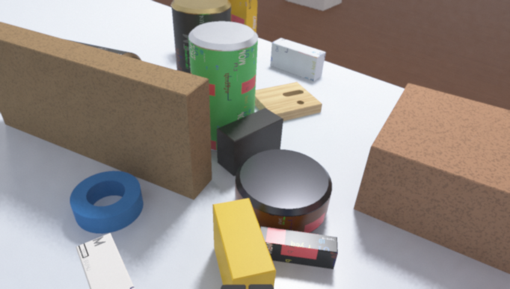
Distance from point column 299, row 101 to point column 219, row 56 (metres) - 0.168 m
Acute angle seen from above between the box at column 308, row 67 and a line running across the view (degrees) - 37°
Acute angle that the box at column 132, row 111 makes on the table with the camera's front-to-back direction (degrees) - 66°
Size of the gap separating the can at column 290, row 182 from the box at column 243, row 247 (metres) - 0.010 m
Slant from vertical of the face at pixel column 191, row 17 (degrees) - 0°
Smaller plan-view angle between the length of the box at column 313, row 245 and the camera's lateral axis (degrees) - 8°
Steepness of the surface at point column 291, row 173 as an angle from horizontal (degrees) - 0°
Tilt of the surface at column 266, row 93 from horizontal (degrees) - 0°
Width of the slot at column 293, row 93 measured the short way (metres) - 0.011 m
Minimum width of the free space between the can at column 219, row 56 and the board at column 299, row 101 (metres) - 0.029 m
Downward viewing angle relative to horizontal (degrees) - 37°
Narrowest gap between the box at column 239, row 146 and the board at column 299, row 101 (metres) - 0.036 m
